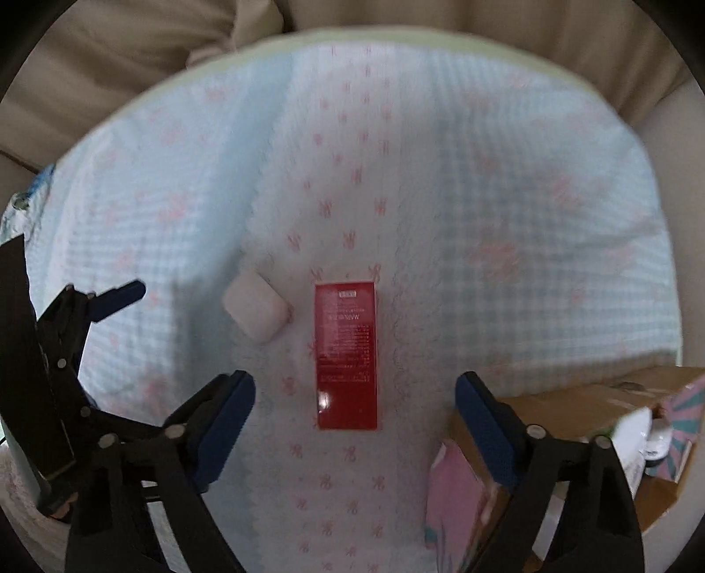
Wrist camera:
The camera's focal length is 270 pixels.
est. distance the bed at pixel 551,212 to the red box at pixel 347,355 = 0.23 meters
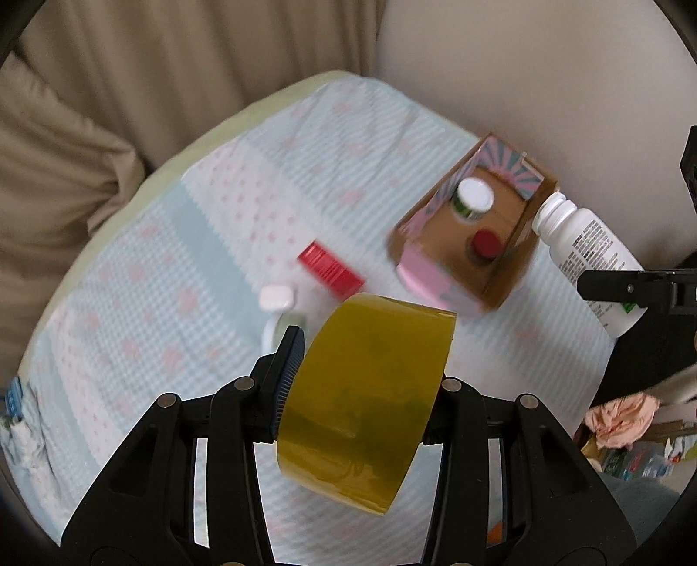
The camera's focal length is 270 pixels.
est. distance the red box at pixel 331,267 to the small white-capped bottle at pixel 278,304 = 0.11 meters
